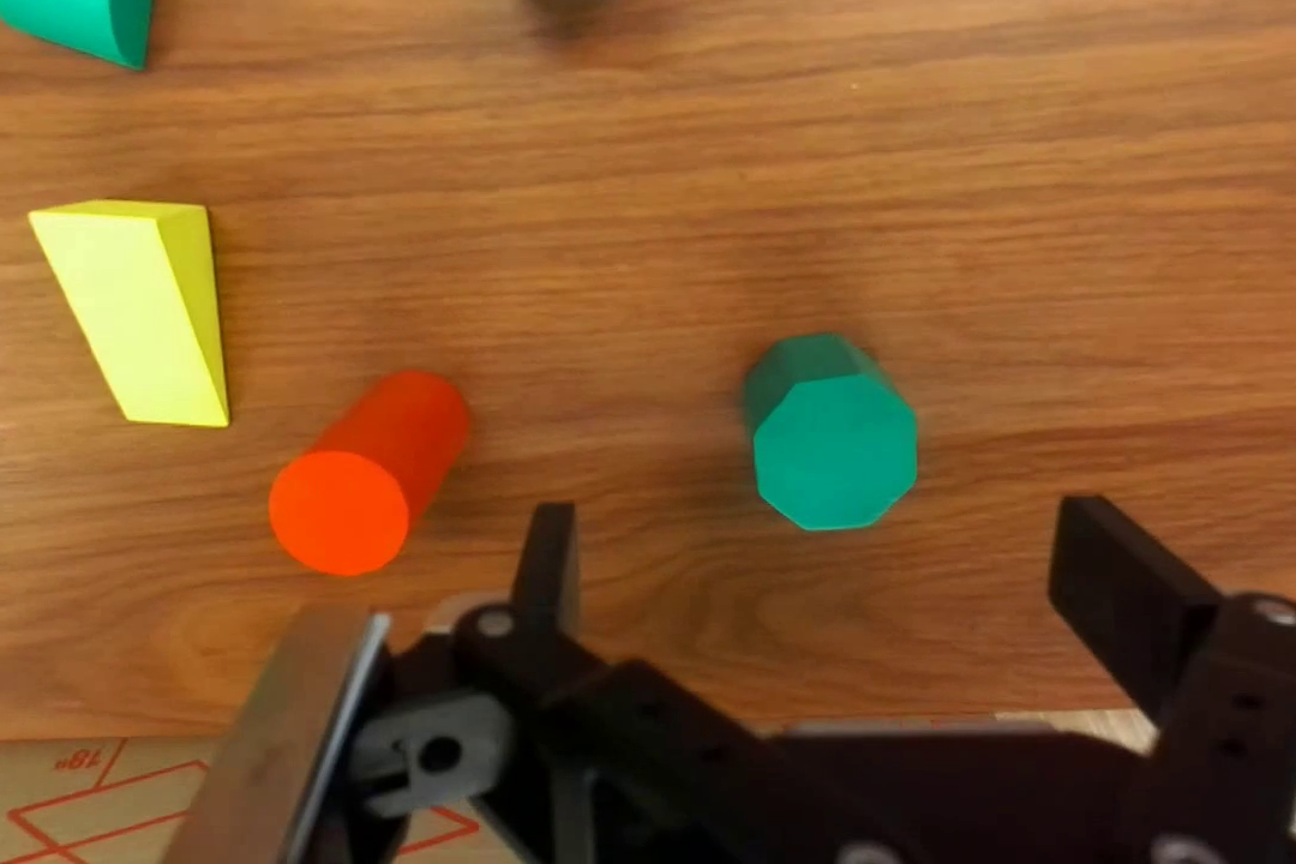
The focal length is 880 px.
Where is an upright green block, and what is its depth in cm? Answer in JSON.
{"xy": [835, 454], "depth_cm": 21.2}
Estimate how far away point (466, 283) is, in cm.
24.5
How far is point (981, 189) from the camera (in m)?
0.232
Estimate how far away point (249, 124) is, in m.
0.232
